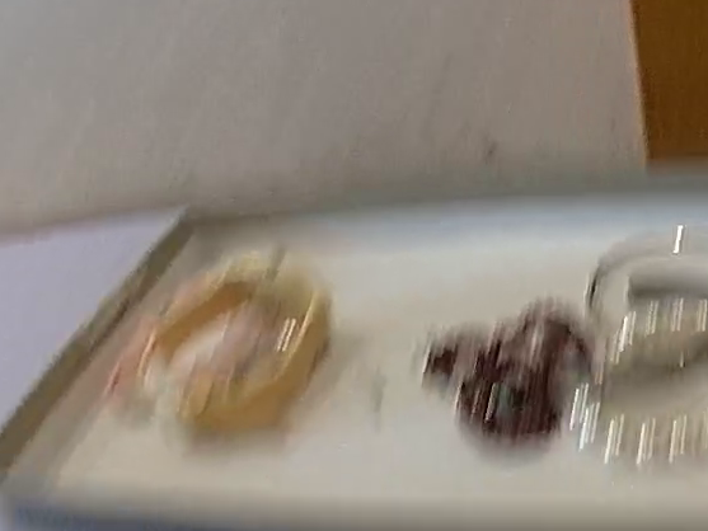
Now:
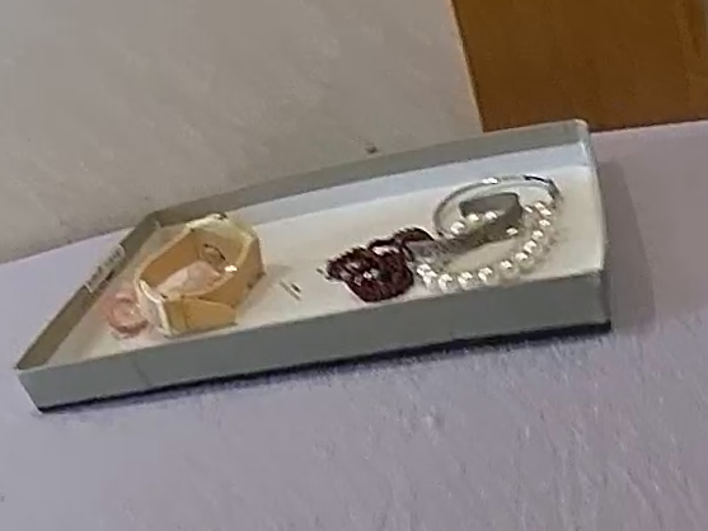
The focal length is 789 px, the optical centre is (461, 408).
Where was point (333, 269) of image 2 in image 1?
[435, 369]
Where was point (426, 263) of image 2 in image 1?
[581, 395]
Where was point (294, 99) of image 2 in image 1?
[395, 75]
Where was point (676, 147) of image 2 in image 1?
out of view
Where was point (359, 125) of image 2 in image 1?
[480, 119]
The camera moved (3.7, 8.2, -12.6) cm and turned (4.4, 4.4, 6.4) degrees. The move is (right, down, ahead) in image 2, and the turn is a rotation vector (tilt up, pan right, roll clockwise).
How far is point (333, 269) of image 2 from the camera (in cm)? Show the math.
Match in image 1: (435, 369)
Lens distortion: small
Corrected for the turn = (435, 369) rotated by (-4.4, -4.4, -6.4) degrees = (373, 436)
Shift in y = 436 − 269 = 167 px
Pixels from centre = 436 − 408 = 28 px
Depth = (focal length × move down − pixels from centre × move ahead) ÷ shift = (789 × 8.2 − 28 × (-12.6)) ÷ 167 = (6469.8 − (-352.8)) ÷ 167 = 6822.6 ÷ 167 = 40.9 cm
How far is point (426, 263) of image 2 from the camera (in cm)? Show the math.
Match in image 1: (581, 395)
Lens distortion: small
Corrected for the turn = (581, 395) rotated by (-4.4, -4.4, -6.4) degrees = (521, 446)
Shift in y = 446 − 263 = 183 px
Pixels from centre = 446 − 408 = 38 px
Depth = (focal length × move down − pixels from centre × move ahead) ÷ shift = (789 × 8.2 − 38 × (-12.6)) ÷ 183 = (6469.8 − (-478.8)) ÷ 183 = 6948.6 ÷ 183 = 38.0 cm
